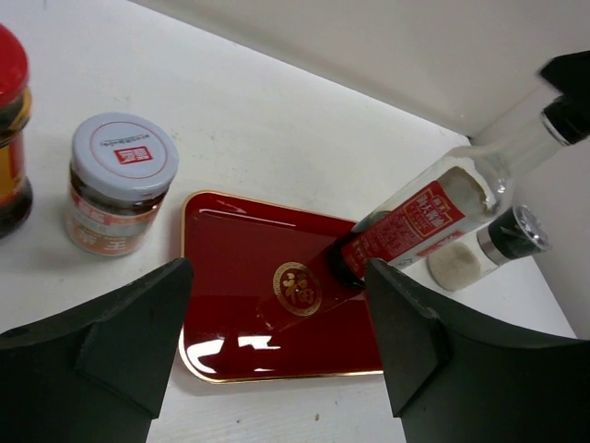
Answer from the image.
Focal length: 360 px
<question>For this photo, is point <173, 257> or point <110, 131> closer to the camera?</question>
<answer>point <110, 131></answer>
<question>Give an estimate of the distance between point <239, 333> and point <173, 257>. Use mm.</question>
<answer>84 mm</answer>
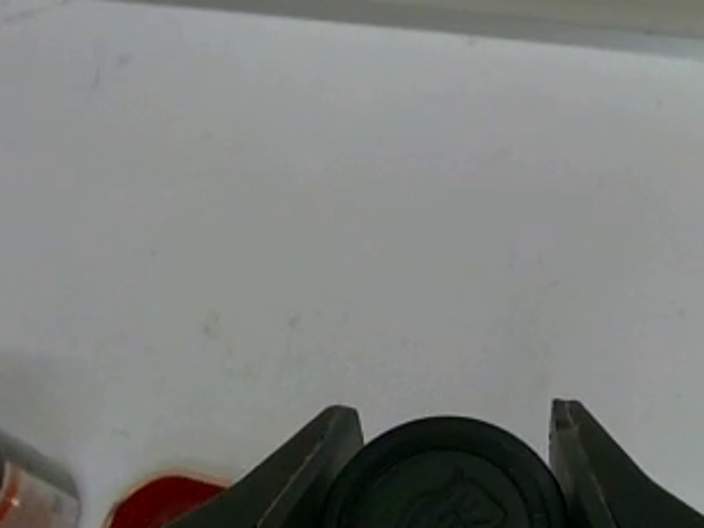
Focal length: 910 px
<question>Give an estimate of the distance between point <617, 59> and point <376, 207>. Use mm.</question>
<answer>165 mm</answer>
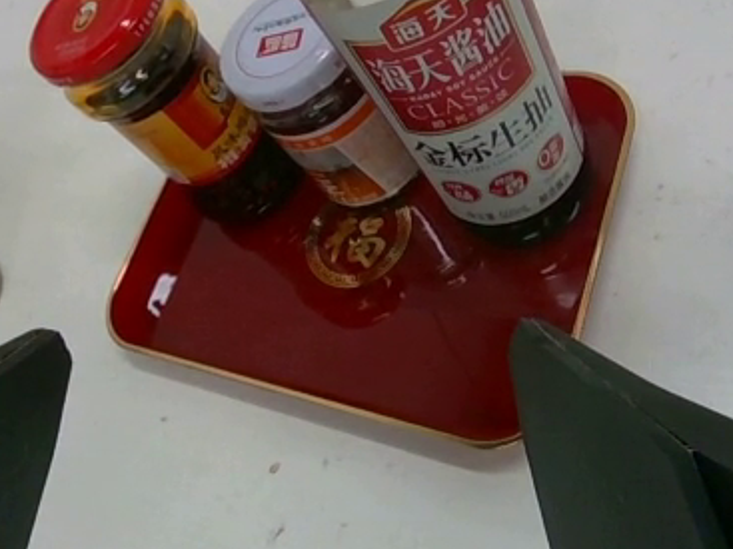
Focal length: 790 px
<question>Give an estimate of the distance between point <324, 218> and point <144, 248>. Use mm.</question>
<answer>101 mm</answer>
